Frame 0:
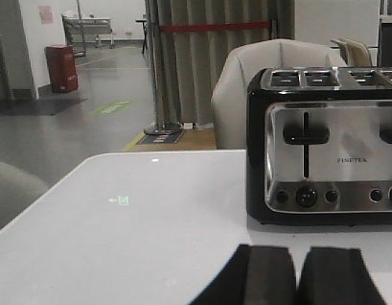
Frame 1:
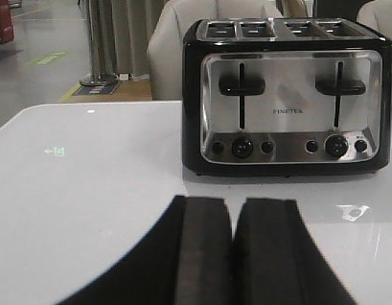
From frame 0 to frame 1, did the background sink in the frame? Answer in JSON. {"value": "no"}
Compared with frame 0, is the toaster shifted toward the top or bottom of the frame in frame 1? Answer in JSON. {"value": "top"}
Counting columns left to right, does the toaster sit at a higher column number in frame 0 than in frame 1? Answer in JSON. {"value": "yes"}
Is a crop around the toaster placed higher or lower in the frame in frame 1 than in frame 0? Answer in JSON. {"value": "higher"}
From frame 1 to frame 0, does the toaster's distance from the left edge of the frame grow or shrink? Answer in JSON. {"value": "grow"}
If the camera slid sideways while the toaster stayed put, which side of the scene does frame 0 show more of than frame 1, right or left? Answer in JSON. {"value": "left"}
